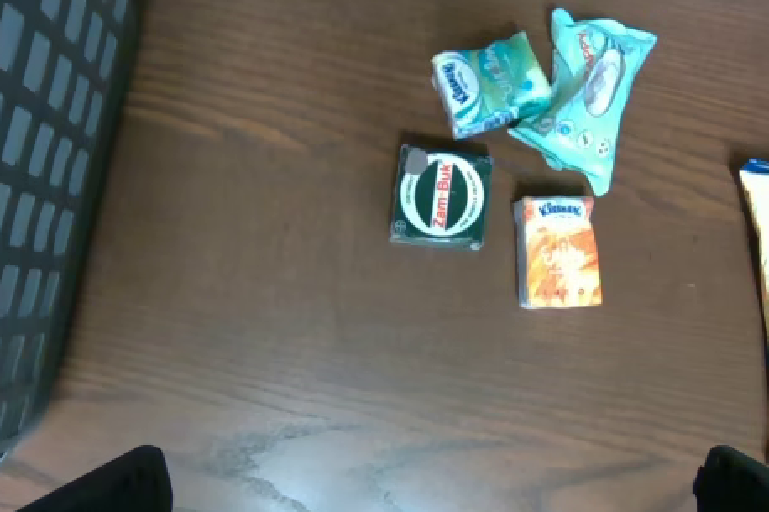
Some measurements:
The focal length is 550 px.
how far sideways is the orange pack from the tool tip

8.3 cm to the right.

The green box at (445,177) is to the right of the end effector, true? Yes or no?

Yes.

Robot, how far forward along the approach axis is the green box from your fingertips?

28.6 cm.

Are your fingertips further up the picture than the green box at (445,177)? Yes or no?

No.

